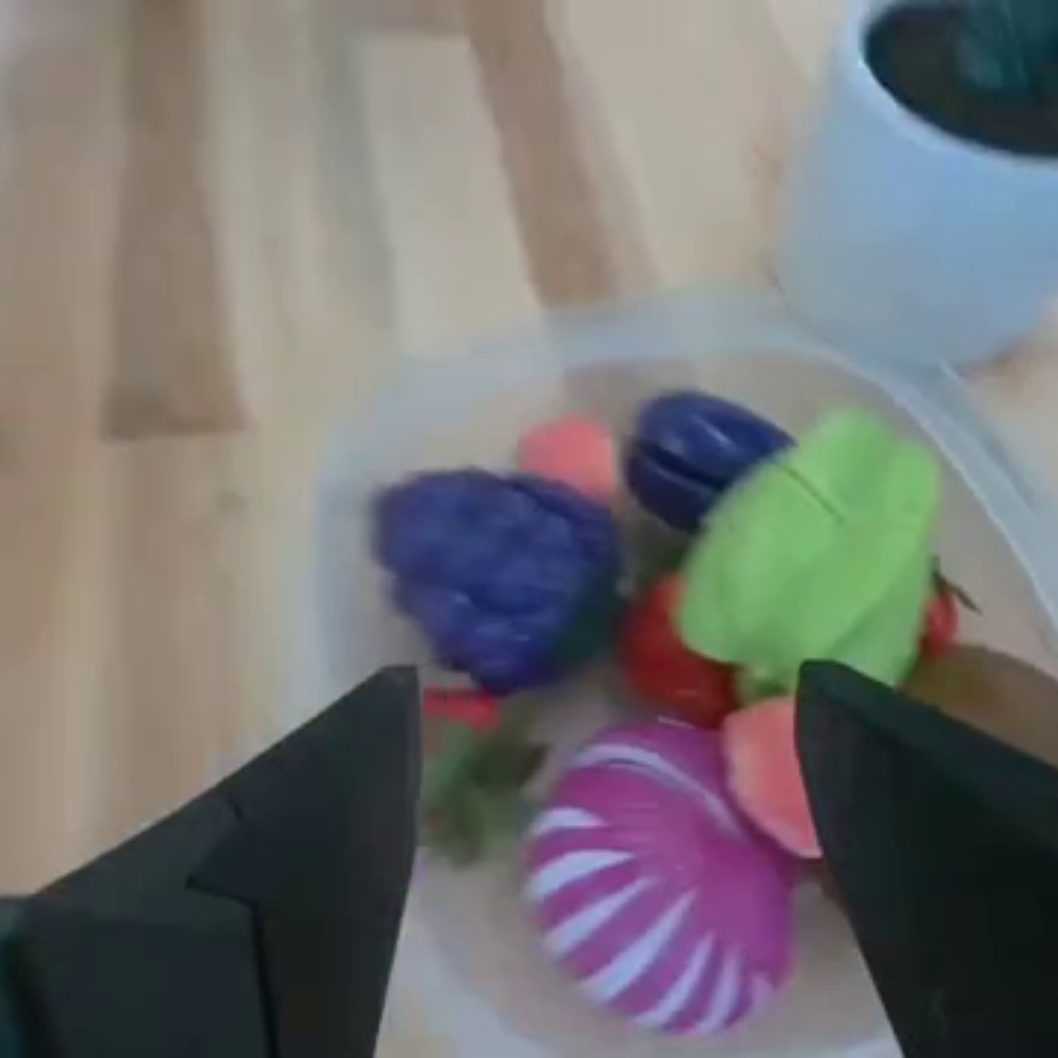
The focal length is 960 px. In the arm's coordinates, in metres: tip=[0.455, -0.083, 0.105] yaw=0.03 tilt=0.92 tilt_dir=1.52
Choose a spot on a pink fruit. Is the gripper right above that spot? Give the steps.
Pink fruit: at (656, 886)
Going straight down, the gripper lands at: (538, 857)
Gap right in the image ≈ 0.020 m
Gap up in the image ≈ -0.007 m
Image right, in the arm's axes = (cos(yaw), sin(yaw)) = (cos(0.03), sin(0.03)) = (1.000, 0.030)
Image up, in the arm's axes = (-sin(yaw), cos(yaw)) = (-0.030, 1.000)
Move = gap right × image right + gap up × image up = 0.020 × (1.000, 0.030) + (-0.007) × (-0.030, 1.000) = (0.020, -0.006) m
New position = tip + move = (0.455, -0.083) + (0.020, -0.006) = (0.475, -0.089) m
Distance to move = √(0.020² + (-0.006)²) = 0.021 m
Lined up (within 0.02 m)? 0.021 ≥ 0.02, so no
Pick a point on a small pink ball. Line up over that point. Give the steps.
Small pink ball: at (565, 451)
Going straight down, the gripper lands at: (538, 857)
Gap right in the image ≈ 0.009 m
Gap up in the image ≈ 0.098 m
Image right, in the arm's axes = (cos(yaw), sin(yaw)) = (cos(0.03), sin(0.03)) = (1.000, 0.030)
Image up, in the arm's axes = (-sin(yaw), cos(yaw)) = (-0.030, 1.000)
Move = gap right × image right + gap up × image up = 0.009 × (1.000, 0.030) + 0.098 × (-0.030, 1.000) = (0.006, 0.098) m
New position = tip + move = (0.455, -0.083) + (0.006, 0.098) = (0.461, 0.015) m
Distance to move = √(0.006² + 0.098²) = 0.098 m
Lined up before the move (within 0.02 m)? 0.098 ≥ 0.02, so no
